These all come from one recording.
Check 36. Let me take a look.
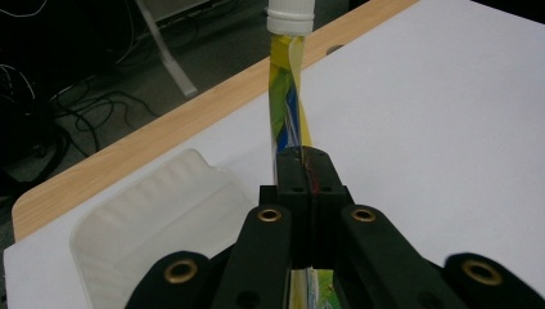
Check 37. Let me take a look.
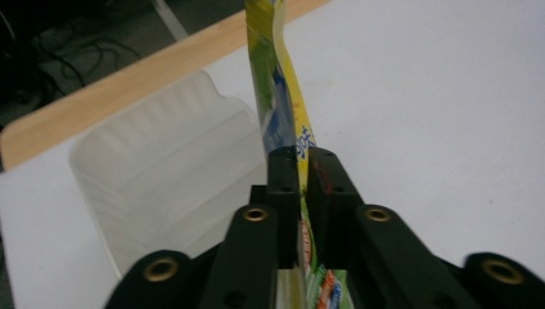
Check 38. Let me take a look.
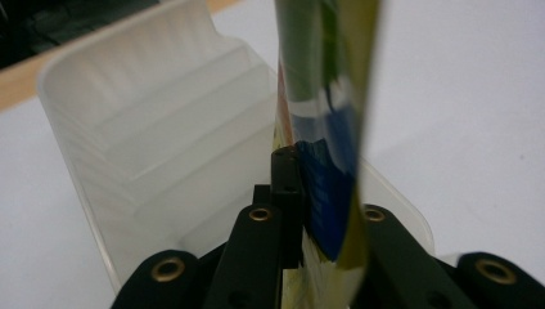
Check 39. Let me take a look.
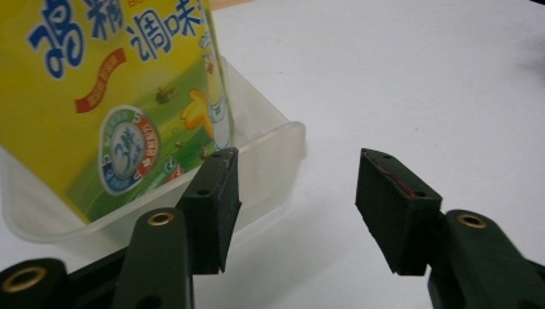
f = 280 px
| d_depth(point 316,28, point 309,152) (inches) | 5 |
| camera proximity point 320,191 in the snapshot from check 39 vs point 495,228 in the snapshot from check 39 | point 495,228 in the snapshot from check 39 |
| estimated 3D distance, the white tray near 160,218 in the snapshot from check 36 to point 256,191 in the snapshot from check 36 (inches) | 4 |
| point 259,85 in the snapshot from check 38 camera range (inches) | 11 |
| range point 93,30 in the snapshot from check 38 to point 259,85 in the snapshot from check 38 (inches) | 58 |
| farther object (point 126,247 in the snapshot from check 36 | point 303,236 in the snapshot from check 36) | point 126,247 in the snapshot from check 36 |
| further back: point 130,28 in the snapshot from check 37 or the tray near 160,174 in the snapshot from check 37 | point 130,28 in the snapshot from check 37 |
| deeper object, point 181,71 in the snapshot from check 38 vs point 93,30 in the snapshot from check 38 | point 93,30 in the snapshot from check 38 |
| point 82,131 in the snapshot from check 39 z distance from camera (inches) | 5 |
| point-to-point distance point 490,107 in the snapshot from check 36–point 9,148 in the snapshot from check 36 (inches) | 69 |
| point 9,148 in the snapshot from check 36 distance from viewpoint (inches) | 50 |
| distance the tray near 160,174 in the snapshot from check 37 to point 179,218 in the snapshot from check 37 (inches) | 2 |
